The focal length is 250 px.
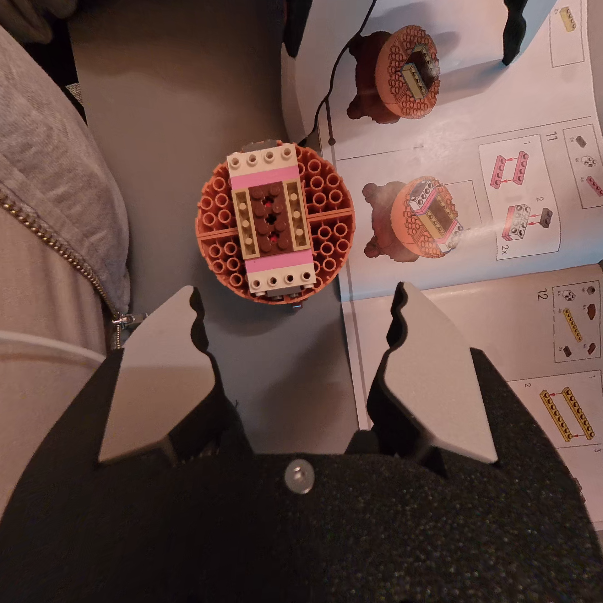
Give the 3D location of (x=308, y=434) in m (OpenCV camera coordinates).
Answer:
(0.006, 0.101, 0.192)

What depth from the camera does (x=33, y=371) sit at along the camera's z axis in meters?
0.117

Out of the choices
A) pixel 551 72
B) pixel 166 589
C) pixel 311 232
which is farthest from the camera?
pixel 551 72

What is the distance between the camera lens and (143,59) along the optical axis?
0.175 metres

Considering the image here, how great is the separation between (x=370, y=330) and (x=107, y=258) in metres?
0.179

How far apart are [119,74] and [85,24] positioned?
0.129 ft

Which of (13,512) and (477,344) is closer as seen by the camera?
(13,512)

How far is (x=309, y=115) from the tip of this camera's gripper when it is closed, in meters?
0.097

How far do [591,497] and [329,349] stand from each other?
222 mm

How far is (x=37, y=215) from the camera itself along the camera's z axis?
0.118 m

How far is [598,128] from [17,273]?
1.115ft

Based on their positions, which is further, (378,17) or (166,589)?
(378,17)

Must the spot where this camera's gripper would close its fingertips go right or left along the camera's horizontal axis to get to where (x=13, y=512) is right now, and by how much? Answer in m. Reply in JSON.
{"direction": "left", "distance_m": 0.052}

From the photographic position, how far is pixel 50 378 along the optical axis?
12.5cm

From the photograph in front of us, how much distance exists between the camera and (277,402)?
191 mm

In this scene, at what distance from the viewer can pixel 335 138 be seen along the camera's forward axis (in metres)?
0.174

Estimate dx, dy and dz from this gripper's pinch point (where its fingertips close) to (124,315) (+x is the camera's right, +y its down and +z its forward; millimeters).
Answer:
(-127, 20, 40)

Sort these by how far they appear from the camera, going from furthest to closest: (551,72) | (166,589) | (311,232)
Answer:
1. (551,72)
2. (311,232)
3. (166,589)

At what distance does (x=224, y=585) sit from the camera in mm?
37

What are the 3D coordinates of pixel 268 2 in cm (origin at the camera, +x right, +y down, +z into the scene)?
(-2.2, -19.9, 16.8)

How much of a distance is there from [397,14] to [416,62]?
0.105 ft

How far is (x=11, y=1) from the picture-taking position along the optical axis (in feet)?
0.505

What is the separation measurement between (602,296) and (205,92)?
0.309 m

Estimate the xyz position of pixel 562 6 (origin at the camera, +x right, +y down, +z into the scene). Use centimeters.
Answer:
(16.6, -18.8, 16.1)

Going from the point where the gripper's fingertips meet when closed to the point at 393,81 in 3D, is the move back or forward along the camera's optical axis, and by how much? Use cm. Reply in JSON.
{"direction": "forward", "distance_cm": 2.6}

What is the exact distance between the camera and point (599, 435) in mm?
183
